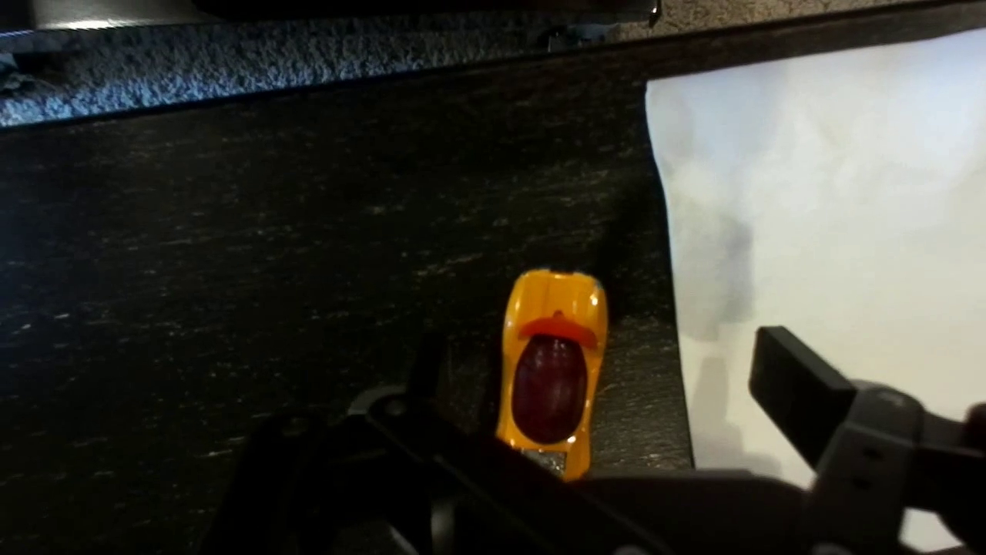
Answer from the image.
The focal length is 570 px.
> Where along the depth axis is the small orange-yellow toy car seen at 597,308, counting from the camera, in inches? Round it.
Roughly 7in.
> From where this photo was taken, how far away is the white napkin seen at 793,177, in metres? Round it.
Roughly 0.18m.
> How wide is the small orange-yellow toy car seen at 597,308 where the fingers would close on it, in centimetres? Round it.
Roughly 3cm.
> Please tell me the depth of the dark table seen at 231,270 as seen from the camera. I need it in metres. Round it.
Roughly 0.18m.
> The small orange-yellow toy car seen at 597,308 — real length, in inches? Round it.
Roughly 2in.
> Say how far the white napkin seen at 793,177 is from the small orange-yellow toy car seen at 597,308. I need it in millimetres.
Roughly 78mm.
